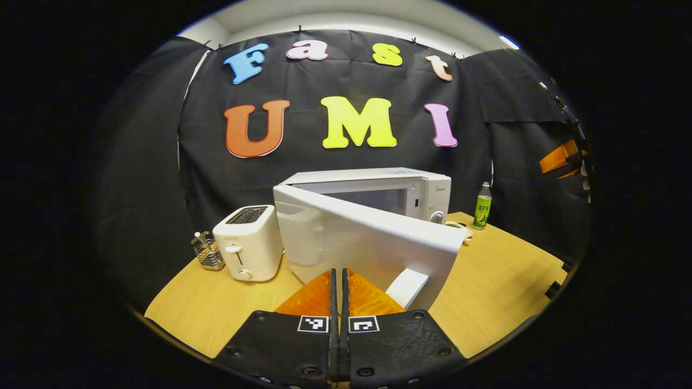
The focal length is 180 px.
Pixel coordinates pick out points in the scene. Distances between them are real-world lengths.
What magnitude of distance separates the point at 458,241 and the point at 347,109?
2.412 feet

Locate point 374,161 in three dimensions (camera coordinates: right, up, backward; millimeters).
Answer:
(124, 176, -719)

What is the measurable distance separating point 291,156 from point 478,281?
0.762 m

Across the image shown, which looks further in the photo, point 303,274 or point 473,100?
point 473,100

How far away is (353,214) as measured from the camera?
152 mm

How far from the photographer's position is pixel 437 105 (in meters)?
0.691

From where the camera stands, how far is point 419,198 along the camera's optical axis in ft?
1.235

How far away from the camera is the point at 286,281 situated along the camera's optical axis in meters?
0.341

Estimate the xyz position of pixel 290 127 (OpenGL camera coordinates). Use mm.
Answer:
(-223, 324, -626)

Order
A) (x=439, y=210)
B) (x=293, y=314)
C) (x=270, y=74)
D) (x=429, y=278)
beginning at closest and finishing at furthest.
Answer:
(x=293, y=314)
(x=429, y=278)
(x=439, y=210)
(x=270, y=74)

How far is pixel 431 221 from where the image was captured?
14.60 inches

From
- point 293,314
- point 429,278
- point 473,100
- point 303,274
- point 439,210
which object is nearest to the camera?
point 293,314

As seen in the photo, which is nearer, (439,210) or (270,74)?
(439,210)

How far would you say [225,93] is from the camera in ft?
1.677

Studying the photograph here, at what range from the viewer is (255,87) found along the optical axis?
21.58 inches

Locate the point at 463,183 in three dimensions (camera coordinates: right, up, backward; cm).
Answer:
(65.7, 8.8, -79.8)

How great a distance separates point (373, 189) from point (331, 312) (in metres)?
0.298

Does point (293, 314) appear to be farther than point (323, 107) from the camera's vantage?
No

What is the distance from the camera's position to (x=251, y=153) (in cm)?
60.6

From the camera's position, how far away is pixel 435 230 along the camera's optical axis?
0.109 meters

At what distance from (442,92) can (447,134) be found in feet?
1.026

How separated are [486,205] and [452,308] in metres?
0.452

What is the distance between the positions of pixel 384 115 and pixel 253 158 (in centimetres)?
60.6
